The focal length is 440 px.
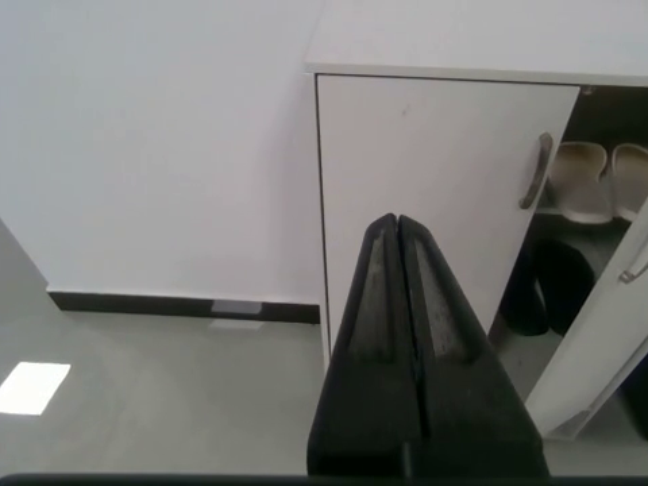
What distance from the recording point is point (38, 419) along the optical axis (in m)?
0.95

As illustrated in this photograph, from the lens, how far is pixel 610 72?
40.7 cm

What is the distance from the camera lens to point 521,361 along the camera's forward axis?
79.2 cm

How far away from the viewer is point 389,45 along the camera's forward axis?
45.7 cm

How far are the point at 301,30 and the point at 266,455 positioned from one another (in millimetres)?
764

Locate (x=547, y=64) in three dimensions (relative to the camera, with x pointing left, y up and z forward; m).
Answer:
(-0.222, 0.178, 0.421)

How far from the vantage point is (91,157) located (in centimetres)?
79.9

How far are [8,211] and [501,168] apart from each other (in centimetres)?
92.9

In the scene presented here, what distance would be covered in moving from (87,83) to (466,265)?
62.4cm

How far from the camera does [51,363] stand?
102.7 centimetres

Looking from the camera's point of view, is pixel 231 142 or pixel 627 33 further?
pixel 231 142

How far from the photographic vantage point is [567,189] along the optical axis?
568mm

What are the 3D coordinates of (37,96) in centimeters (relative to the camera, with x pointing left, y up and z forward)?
(44.6, 22.9, 73.0)

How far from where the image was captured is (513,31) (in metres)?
0.49

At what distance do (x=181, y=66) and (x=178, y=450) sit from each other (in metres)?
0.71

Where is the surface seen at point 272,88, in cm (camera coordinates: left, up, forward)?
(7.6, 23.0, 66.9)

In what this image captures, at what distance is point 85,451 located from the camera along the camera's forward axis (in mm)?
905

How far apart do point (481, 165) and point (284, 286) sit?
60.6 centimetres

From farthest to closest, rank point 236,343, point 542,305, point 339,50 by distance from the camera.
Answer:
1. point 236,343
2. point 542,305
3. point 339,50

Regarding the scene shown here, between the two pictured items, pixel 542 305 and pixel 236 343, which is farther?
pixel 236 343

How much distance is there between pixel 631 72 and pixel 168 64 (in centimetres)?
59.0

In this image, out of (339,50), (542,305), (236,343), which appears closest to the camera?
(339,50)

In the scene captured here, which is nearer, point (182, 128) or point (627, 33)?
point (627, 33)
